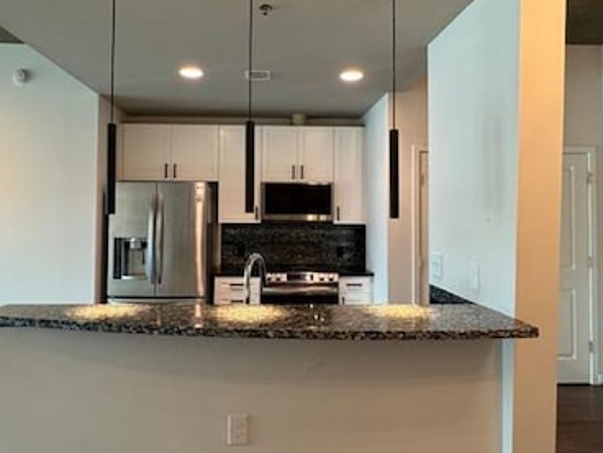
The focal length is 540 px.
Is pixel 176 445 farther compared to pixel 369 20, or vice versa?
pixel 369 20

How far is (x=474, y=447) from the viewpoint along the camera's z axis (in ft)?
7.50

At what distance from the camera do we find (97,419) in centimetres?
217

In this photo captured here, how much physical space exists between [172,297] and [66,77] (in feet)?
6.97

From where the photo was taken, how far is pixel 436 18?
2.83 meters

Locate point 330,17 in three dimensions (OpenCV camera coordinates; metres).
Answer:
(0.14, -1.09, 2.79)

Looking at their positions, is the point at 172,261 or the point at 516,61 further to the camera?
the point at 172,261

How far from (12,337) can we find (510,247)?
2036 mm

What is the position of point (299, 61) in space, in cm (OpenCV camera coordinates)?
(-2, -110, 357)

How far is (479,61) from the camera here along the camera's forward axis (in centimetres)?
256

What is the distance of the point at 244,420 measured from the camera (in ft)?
7.21

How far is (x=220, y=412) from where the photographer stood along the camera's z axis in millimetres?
2194

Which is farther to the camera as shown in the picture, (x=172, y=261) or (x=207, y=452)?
(x=172, y=261)

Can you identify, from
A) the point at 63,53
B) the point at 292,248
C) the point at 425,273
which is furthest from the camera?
the point at 292,248

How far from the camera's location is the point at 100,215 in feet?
15.4

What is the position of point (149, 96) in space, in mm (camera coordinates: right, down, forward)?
(-1307, -1122, 4566)

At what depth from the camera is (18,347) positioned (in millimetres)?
2138

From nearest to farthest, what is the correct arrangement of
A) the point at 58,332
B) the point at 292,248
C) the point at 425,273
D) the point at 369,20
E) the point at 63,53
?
1. the point at 58,332
2. the point at 369,20
3. the point at 63,53
4. the point at 425,273
5. the point at 292,248

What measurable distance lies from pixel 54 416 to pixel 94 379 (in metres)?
0.21

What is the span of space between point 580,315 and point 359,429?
319 centimetres

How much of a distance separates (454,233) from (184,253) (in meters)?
2.56

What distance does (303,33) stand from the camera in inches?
120

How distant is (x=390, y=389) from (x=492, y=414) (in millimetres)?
433
